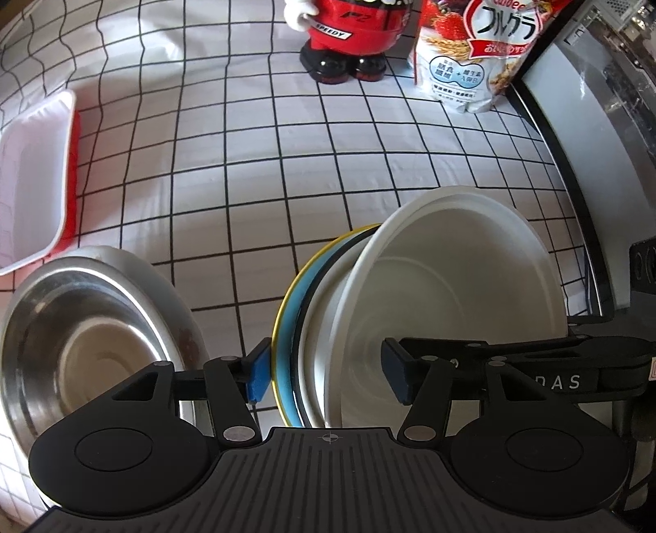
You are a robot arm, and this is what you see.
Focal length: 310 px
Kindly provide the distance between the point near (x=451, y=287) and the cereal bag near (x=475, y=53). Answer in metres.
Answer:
roughly 0.236 meters
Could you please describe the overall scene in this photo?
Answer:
A black robotic gripper is held over a surface covered with a white cloth with a dark grid pattern. Metal bowls and a group of nested bowls or dishes sit near the gripper, with a red and white tray to the left. A red figure and a packaged food bag stand at the top.
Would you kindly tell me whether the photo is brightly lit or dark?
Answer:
Brightly lit
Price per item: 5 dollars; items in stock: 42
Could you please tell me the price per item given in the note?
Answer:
The price per item is 5 dollars.
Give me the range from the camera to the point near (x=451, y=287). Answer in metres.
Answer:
0.166 meters from the camera.
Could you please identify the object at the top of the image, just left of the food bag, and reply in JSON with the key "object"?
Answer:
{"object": "red figure with black feet"}
